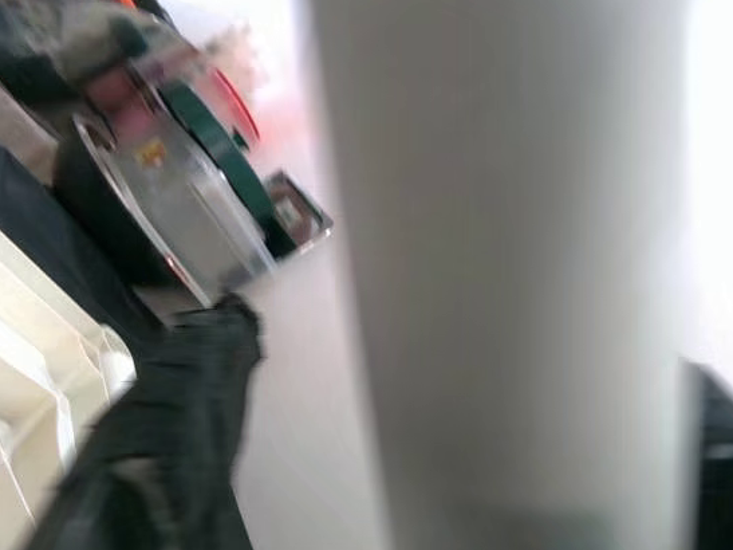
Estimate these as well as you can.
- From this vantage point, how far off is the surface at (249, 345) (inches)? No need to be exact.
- 4 in
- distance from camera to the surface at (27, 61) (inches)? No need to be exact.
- 39 in
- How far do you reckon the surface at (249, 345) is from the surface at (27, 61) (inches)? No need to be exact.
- 46 in
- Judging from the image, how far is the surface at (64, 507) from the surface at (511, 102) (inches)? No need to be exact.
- 3 in
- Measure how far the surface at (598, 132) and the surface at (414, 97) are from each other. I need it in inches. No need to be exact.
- 1 in
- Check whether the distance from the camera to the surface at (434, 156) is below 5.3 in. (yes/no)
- yes
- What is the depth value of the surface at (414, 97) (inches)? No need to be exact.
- 3 in
